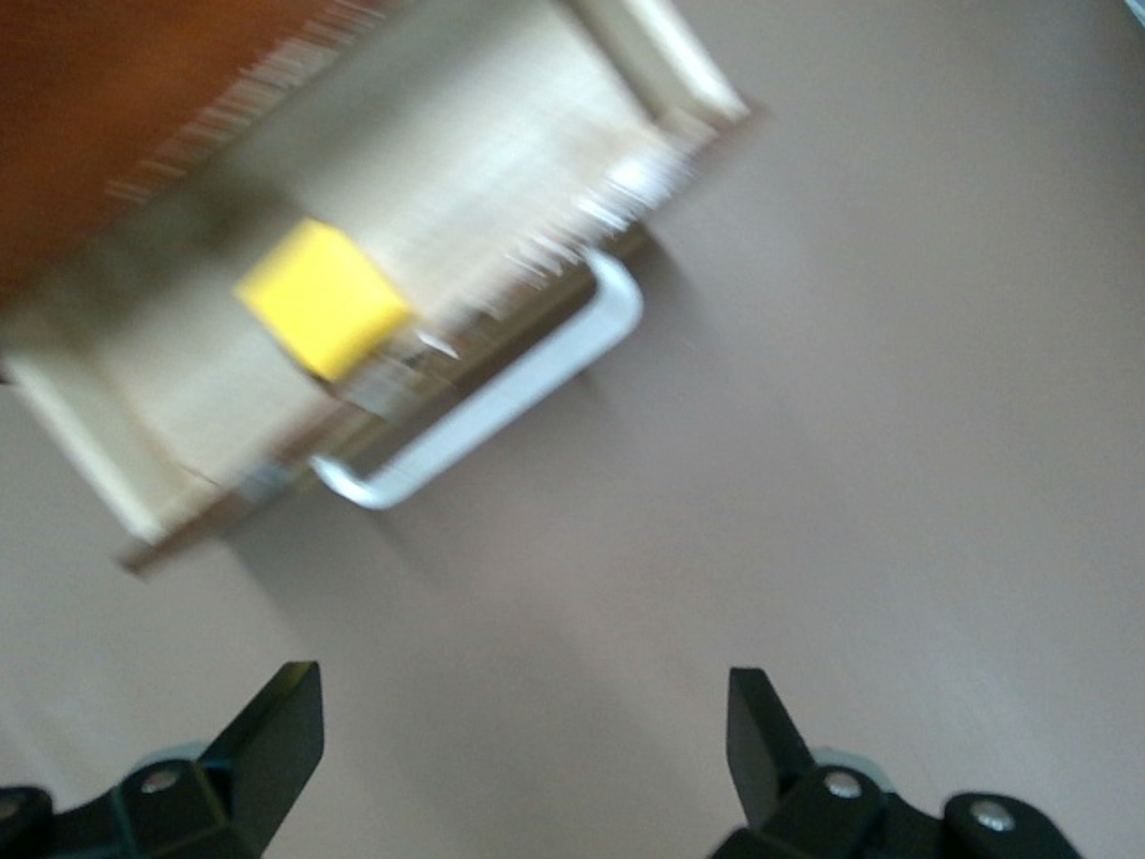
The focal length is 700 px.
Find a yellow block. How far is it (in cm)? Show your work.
Position in the image: (315, 290)
Edge pixels: (279, 339), (367, 260)
Apparent size = sqrt((367 - 279)**2 + (339 - 260)**2) = 118 px
True size ~ 5.2 cm
Depth = focal length * true size / apparent size = 700 * 5.2 / 118 = 30.8 cm
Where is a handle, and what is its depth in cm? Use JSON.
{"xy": [605, 321], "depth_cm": 31.2}
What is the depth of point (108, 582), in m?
0.467
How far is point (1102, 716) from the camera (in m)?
0.465
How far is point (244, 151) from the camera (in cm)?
34.5
